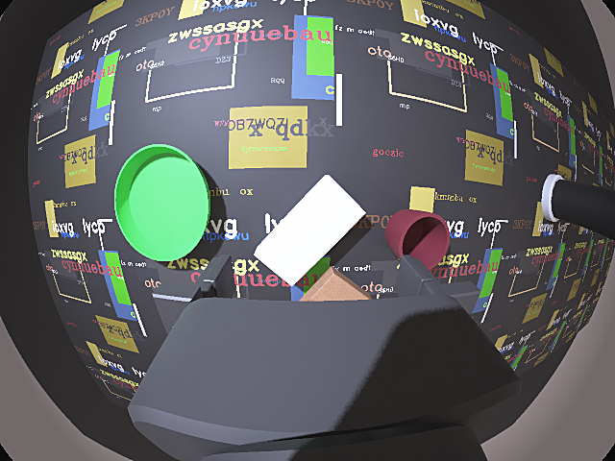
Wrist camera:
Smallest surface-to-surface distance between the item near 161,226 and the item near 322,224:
57 millimeters
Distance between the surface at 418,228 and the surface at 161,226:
306 millimeters
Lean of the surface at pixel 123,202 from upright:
18 deg
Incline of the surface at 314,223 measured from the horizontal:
0 deg
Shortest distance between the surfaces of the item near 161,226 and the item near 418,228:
189 millimeters
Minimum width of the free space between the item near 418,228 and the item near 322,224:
36 millimeters
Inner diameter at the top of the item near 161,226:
123 millimeters
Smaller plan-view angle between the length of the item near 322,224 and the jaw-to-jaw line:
47 deg
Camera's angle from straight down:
15 deg
